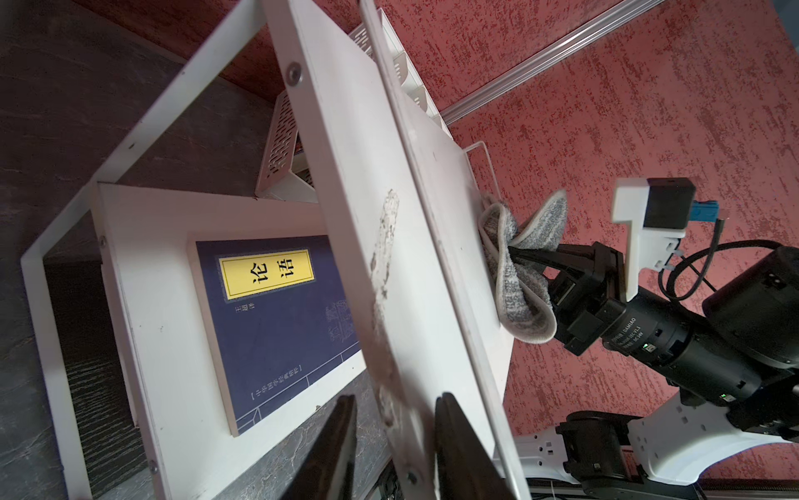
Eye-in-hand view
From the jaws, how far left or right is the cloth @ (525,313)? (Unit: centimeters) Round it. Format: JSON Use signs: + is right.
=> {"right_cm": 11}
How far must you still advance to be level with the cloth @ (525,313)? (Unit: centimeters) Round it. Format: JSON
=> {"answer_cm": 13}
